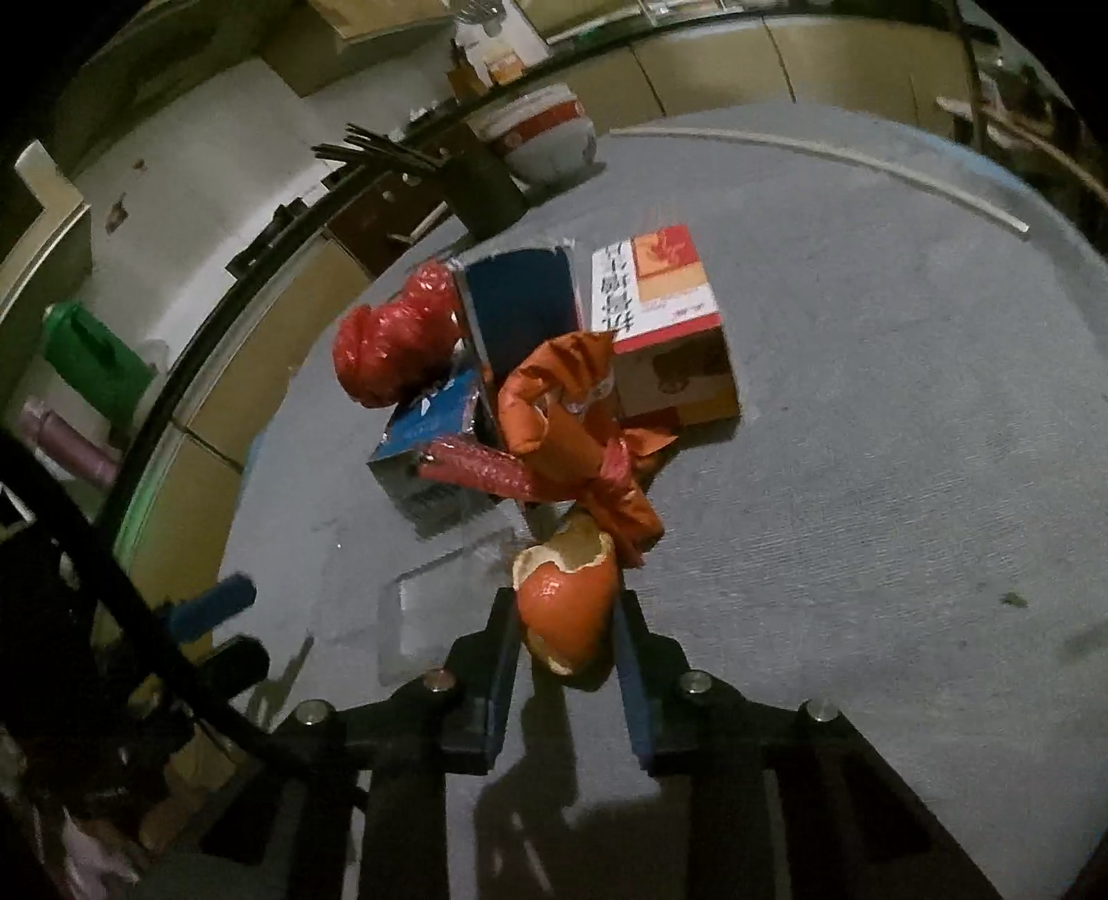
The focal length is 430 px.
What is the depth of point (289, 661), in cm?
20.5
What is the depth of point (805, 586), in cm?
11.0
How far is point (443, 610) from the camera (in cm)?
17.1
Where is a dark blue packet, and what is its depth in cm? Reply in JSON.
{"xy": [523, 305], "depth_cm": 12.1}
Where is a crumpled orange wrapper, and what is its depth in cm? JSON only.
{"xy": [575, 430], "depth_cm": 12.3}
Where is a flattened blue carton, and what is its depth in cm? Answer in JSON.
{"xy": [430, 423], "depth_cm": 17.4}
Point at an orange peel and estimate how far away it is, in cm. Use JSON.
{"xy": [568, 610], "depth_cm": 10.8}
